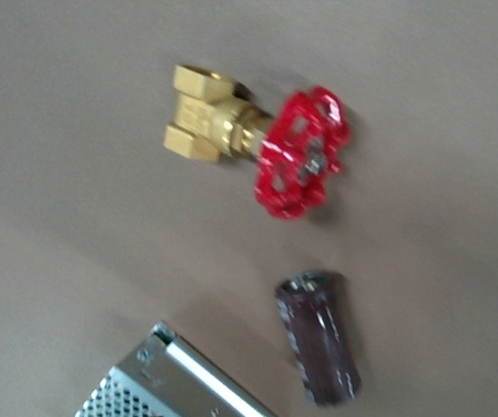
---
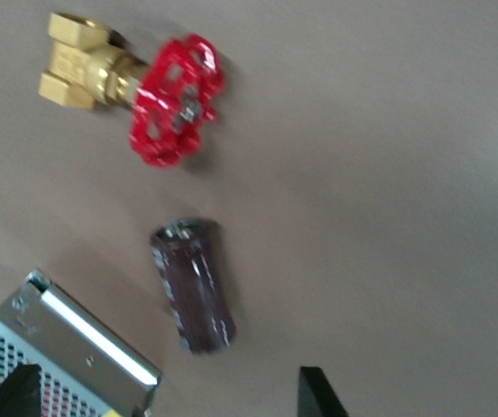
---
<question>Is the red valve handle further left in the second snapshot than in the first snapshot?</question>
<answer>yes</answer>
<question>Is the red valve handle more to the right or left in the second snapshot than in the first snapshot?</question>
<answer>left</answer>
